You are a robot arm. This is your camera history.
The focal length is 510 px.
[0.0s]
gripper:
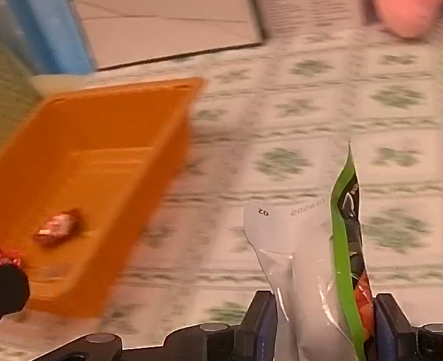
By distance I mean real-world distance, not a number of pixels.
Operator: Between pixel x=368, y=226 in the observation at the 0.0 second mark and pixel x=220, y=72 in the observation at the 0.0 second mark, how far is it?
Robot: That's roughly 0.338 m.
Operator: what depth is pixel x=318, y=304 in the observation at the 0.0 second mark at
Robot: Pixel x=318, y=304 in the observation at the 0.0 second mark sits about 0.127 m away.
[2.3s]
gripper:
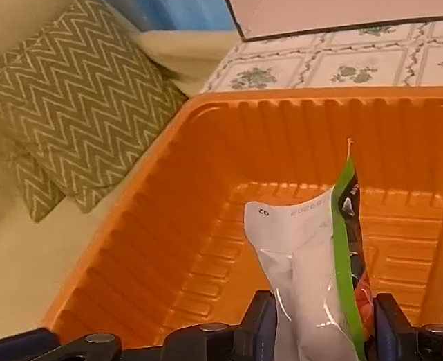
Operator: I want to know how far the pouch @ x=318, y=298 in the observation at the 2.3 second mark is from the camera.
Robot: Roughly 0.129 m.
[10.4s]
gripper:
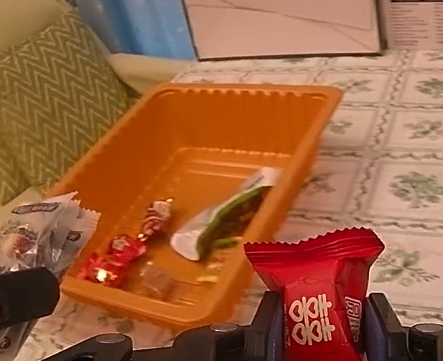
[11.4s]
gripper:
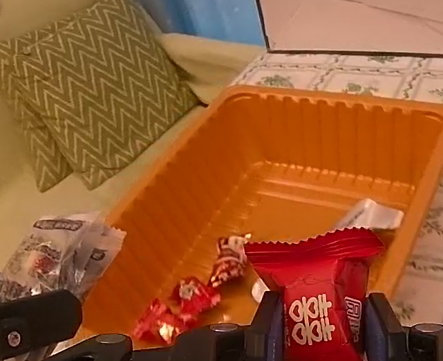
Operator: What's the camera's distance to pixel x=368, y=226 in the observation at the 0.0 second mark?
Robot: The depth is 0.368 m.
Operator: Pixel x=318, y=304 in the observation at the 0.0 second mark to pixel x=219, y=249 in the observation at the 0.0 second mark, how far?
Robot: roughly 0.274 m
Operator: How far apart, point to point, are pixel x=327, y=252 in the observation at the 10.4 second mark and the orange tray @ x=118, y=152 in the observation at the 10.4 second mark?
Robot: They're about 0.387 m apart.
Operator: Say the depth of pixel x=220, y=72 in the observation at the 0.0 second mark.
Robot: I'd estimate 0.639 m.
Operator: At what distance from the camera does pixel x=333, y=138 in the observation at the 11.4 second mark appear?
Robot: The depth is 0.421 m.
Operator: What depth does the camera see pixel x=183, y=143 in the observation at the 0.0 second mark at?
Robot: 0.497 m or so.
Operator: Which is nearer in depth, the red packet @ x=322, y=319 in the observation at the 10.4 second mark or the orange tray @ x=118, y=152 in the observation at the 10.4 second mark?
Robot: the red packet
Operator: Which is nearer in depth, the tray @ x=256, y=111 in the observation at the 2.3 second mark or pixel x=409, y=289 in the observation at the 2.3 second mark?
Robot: pixel x=409, y=289 in the observation at the 2.3 second mark
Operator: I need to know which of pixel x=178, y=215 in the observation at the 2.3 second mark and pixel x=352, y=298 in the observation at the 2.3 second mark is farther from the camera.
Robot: I'd go with pixel x=178, y=215 in the observation at the 2.3 second mark.
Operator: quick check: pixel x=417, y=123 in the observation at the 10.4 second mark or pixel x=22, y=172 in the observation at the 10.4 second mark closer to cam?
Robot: Pixel x=417, y=123 in the observation at the 10.4 second mark is closest.
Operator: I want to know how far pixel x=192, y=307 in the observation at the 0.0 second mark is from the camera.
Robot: About 0.362 m from the camera.
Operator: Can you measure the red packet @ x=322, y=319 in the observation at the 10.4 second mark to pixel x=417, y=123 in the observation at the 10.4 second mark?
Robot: They're about 0.411 m apart.
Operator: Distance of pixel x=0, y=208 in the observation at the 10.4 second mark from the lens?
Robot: Its depth is about 1.225 m.
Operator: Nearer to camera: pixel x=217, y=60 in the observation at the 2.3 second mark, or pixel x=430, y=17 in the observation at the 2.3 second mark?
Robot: Looks like pixel x=430, y=17 in the observation at the 2.3 second mark.
